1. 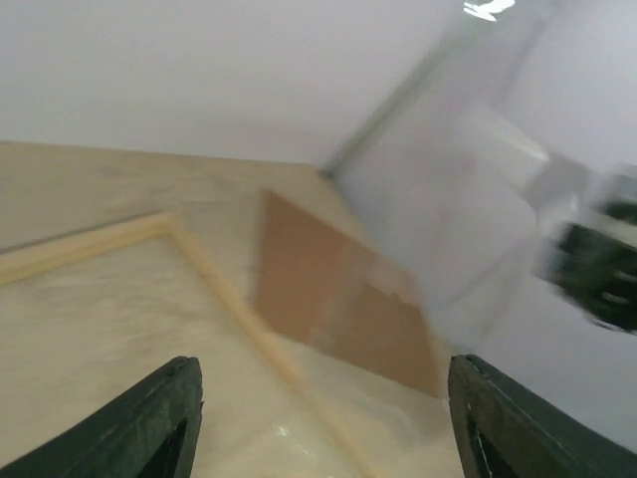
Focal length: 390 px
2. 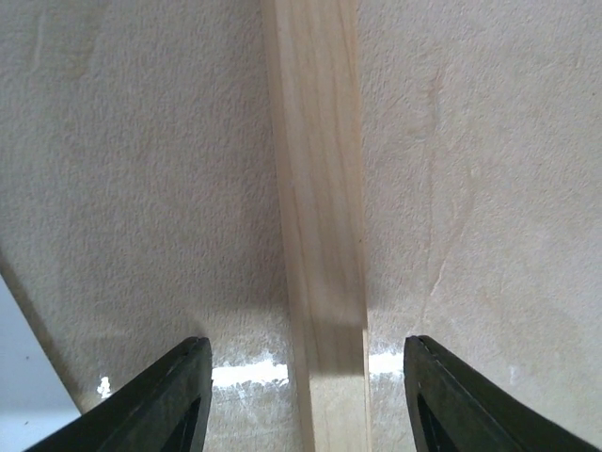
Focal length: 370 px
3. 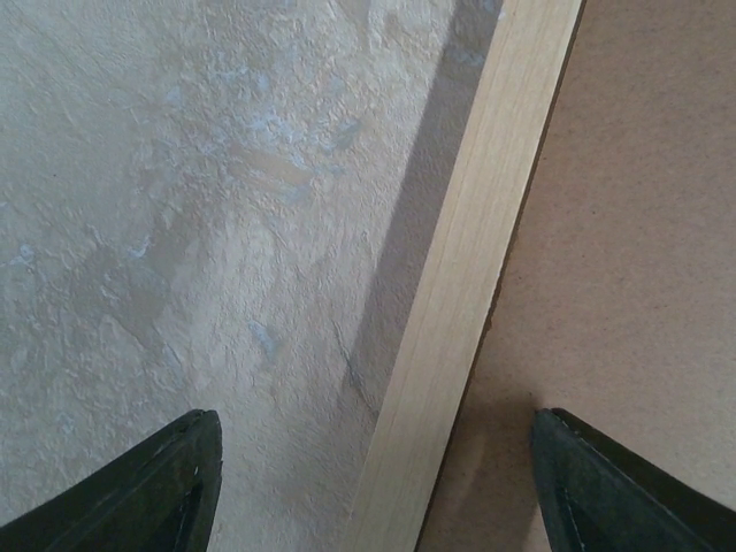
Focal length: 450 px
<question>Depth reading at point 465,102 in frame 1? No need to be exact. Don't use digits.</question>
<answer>eighty centimetres</answer>
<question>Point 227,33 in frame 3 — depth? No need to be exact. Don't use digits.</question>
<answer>twelve centimetres</answer>
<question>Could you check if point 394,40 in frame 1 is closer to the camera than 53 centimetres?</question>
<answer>no</answer>
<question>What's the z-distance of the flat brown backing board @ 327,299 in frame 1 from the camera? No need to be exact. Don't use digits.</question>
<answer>sixty-four centimetres</answer>
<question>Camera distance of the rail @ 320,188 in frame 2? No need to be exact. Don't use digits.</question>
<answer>nine centimetres</answer>
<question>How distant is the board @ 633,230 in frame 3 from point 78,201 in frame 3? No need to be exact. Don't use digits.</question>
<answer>fourteen centimetres</answer>
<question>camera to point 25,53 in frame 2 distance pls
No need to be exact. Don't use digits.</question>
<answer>seven centimetres</answer>
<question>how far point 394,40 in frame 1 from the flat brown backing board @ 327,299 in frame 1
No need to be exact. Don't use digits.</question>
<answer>forty-eight centimetres</answer>
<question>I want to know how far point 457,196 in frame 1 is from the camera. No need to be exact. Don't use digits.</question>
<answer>eighty-three centimetres</answer>
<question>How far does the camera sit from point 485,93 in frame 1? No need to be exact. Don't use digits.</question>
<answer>seventy-seven centimetres</answer>
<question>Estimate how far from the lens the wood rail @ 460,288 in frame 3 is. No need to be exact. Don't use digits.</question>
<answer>ten centimetres</answer>
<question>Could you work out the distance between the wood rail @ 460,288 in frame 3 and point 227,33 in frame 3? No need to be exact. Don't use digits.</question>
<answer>nine centimetres</answer>
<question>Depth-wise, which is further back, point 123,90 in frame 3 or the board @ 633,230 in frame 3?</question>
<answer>point 123,90 in frame 3</answer>
